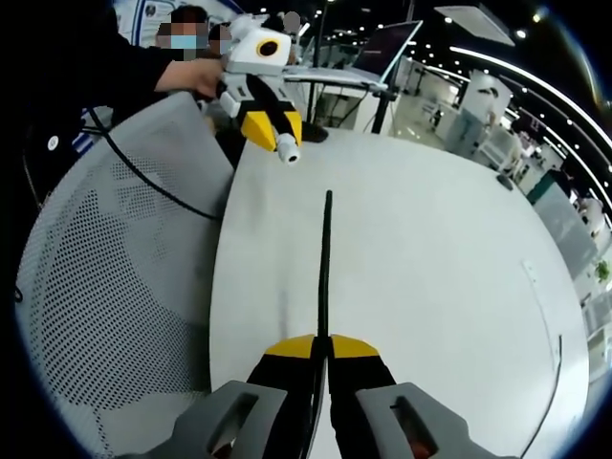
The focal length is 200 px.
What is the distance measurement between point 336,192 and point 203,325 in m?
0.26

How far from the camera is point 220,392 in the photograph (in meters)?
0.05

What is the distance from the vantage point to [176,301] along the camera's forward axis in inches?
6.29

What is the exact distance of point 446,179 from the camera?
0.41m

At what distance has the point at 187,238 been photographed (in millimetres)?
201

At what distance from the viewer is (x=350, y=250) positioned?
0.24m

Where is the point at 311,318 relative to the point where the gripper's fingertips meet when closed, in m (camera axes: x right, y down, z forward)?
(-0.006, 0.016, 0.055)

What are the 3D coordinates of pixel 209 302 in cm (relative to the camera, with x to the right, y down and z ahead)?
(-11.7, 7.5, 19.8)

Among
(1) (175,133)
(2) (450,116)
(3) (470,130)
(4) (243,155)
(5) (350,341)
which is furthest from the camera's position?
(2) (450,116)

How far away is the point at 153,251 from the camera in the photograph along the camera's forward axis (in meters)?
0.15

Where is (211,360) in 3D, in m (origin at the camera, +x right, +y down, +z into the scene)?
(-0.091, 0.110, 0.139)

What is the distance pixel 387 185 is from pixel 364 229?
135mm

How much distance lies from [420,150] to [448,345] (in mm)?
530

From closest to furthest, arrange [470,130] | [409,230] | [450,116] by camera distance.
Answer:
[409,230], [470,130], [450,116]

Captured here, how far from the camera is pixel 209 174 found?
262 millimetres

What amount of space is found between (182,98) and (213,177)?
0.456 feet

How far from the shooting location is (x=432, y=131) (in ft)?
10.09

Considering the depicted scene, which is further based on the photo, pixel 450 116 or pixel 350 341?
pixel 450 116

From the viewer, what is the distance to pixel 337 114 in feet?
6.50

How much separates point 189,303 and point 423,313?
254mm

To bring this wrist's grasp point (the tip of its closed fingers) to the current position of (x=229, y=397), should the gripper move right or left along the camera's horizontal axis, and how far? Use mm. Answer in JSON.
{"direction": "left", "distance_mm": 31}

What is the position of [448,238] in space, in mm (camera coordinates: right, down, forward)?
(217, 3, 276)

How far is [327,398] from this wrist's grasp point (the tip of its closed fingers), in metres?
0.08

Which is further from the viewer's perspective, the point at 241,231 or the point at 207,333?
the point at 241,231

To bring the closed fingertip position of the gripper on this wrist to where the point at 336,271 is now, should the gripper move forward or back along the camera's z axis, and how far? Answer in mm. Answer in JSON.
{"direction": "forward", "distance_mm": 92}

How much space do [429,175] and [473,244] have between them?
0.20m

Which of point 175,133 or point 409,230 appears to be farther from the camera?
point 409,230
